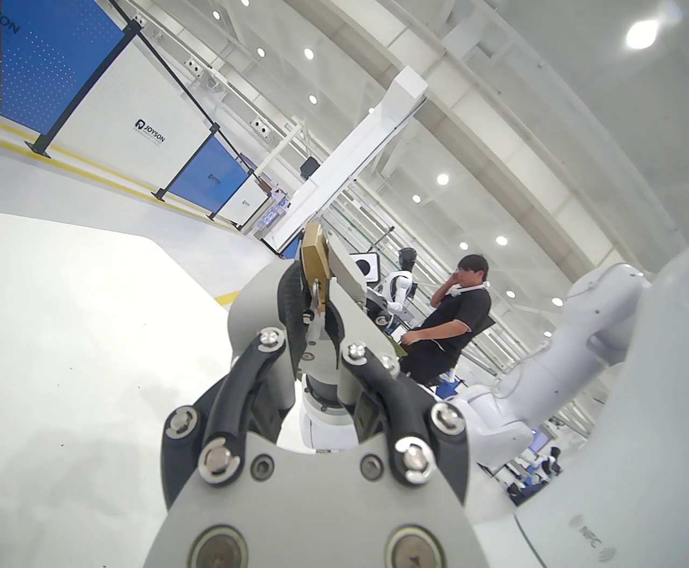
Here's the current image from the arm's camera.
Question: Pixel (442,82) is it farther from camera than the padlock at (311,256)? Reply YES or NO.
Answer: YES

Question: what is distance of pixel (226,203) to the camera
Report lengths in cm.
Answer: 445.8 centimetres

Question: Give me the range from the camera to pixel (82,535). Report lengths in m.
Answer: 0.158 metres

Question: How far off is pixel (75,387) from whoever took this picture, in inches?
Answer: 9.4 inches

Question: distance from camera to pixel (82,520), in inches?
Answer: 6.5 inches

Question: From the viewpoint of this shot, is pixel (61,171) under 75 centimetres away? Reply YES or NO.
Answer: NO

